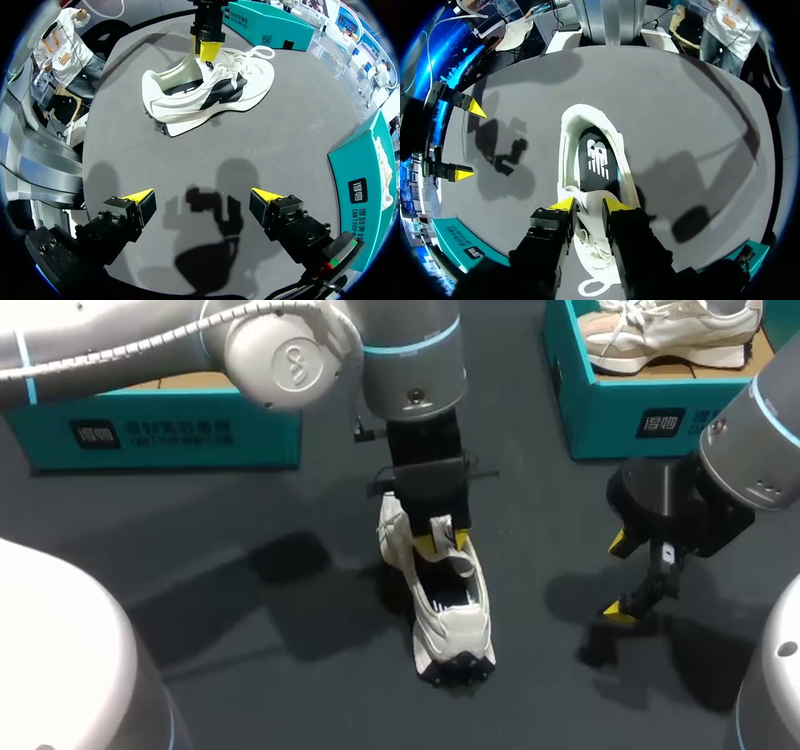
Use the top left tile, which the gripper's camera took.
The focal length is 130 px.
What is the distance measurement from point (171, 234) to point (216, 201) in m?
0.105

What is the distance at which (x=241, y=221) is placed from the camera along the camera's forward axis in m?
0.191

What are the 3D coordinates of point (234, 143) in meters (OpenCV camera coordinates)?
(0.058, -0.001, 0.241)

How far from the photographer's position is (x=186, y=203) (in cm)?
21.1

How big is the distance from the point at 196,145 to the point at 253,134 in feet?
0.370

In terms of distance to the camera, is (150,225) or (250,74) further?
(250,74)

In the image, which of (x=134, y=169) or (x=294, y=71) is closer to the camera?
(x=134, y=169)

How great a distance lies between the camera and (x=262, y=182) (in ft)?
0.691

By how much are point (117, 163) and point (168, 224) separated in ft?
0.557

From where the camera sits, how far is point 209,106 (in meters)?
0.220

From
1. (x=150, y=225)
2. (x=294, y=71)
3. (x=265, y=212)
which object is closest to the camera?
(x=265, y=212)

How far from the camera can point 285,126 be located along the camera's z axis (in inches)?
9.53

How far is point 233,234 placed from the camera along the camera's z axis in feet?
0.603

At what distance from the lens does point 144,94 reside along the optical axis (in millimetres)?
177

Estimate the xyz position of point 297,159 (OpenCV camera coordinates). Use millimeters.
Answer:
(190, 31, 216)

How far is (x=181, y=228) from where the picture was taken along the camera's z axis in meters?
0.195

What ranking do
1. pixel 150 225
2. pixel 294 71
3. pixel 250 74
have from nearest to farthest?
pixel 150 225, pixel 250 74, pixel 294 71

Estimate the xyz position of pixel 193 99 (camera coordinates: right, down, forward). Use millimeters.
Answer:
(-14, -66, 190)

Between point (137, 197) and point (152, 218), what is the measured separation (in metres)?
0.161

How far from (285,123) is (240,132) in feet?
0.357

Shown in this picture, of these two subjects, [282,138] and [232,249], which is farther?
[282,138]

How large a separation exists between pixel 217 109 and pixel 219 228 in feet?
0.719

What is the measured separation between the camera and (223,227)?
0.625 feet
